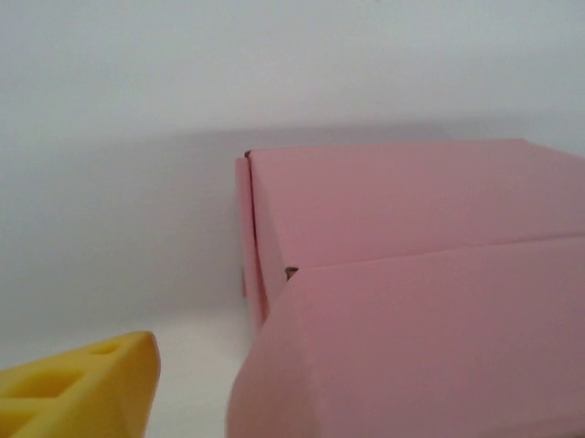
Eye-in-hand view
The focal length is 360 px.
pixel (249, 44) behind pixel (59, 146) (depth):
3.3 cm
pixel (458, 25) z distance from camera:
24.8 cm
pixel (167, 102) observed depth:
19.7 cm
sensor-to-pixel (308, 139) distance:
20.6 cm
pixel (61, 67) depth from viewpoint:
19.1 cm
